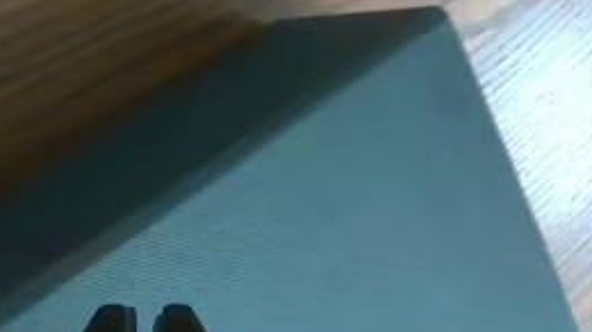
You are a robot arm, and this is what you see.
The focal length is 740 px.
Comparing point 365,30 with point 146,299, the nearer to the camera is point 146,299.
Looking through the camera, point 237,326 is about seven inches away.
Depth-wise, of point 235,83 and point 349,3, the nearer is point 235,83.
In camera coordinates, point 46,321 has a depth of six inches.
